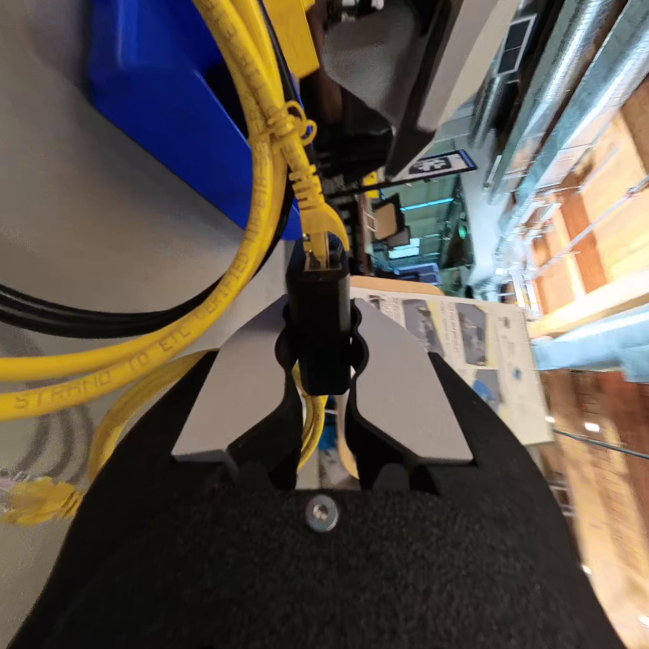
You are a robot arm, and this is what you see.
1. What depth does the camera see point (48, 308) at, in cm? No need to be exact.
Maybe 7 centimetres.
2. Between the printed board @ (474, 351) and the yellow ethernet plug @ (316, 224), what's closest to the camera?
Closer: the yellow ethernet plug
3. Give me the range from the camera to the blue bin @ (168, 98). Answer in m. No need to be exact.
Close to 0.20 metres.
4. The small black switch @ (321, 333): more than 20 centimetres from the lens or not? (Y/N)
N
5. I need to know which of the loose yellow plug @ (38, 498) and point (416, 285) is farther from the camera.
It would be point (416, 285).
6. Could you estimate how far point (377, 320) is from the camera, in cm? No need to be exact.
Its depth is about 11 centimetres.
